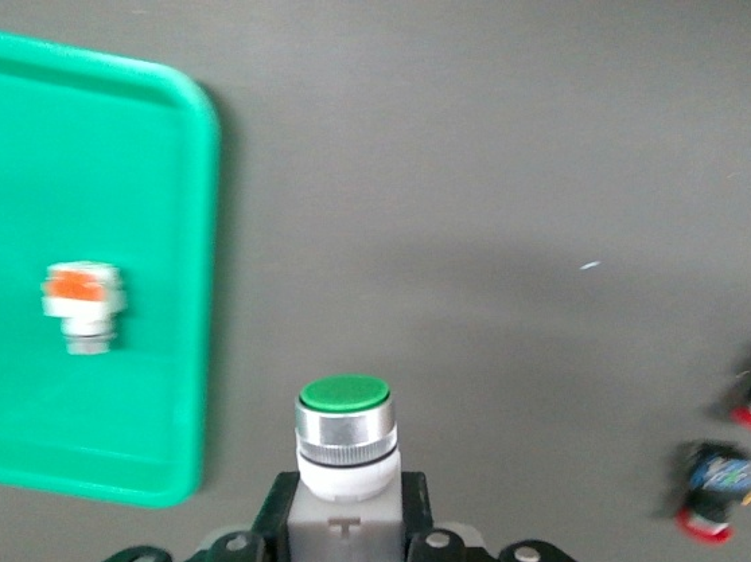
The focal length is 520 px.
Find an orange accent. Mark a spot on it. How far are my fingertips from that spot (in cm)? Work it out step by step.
Where the fingertips would meet: at (352, 525), depth: about 16.4 cm
Orange accent: at (76, 285), depth: about 35.5 cm
Forward = object depth - fingertip depth = 35.5 - 16.4 = 19.1 cm
Right of the fingertips: about -20.1 cm
Down from the fingertips: about -9.2 cm
Total distance = sqrt(forward^2 + right^2 + down^2) = sqrt(19.1^2 + (-20.1)^2 + (-9.2)^2) = 29.2 cm
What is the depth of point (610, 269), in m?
0.369
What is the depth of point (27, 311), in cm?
39.3
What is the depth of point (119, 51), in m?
0.328
